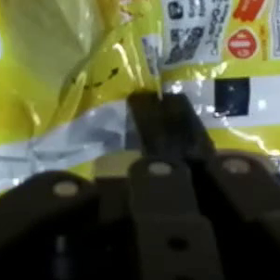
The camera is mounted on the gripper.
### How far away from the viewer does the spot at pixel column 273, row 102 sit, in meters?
0.189 m from the camera.

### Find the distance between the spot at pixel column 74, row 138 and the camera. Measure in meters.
That's 0.164 m.

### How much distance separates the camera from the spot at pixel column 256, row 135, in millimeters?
191 mm from the camera.

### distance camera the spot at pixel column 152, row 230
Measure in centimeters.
Roughly 10.3 cm from the viewpoint.

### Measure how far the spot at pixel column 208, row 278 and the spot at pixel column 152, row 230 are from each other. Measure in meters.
About 0.013 m.

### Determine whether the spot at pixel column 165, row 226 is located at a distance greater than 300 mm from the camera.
No

